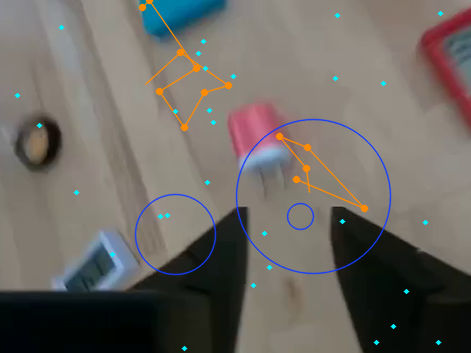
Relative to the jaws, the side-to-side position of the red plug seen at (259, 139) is 0.009 m left.
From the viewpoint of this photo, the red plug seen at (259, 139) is 0.193 m away.
